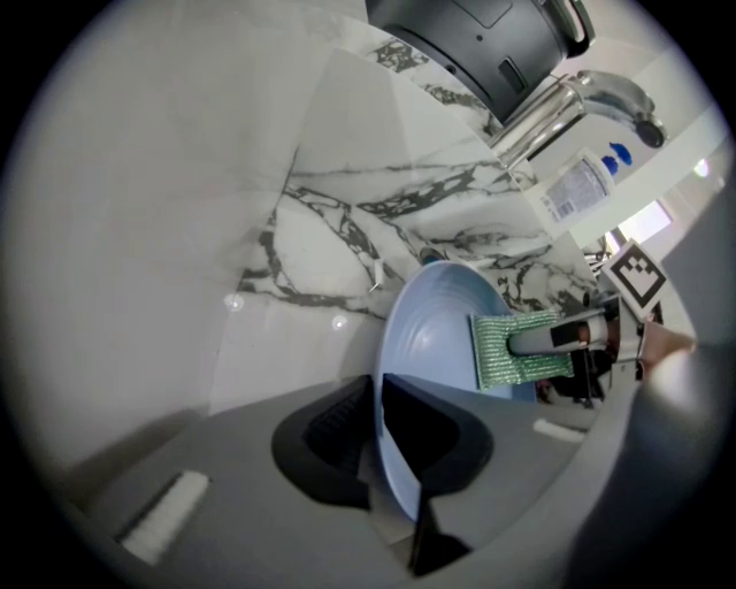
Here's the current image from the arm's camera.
The distance from the camera to the green scrubber at (506, 356) is 158 mm.
In this photo, of the spot at (345, 267) and the spot at (464, 335), the more distant one is the spot at (464, 335).
Of the spot at (380, 168) and the spot at (473, 343), the camera is closer to the spot at (380, 168).
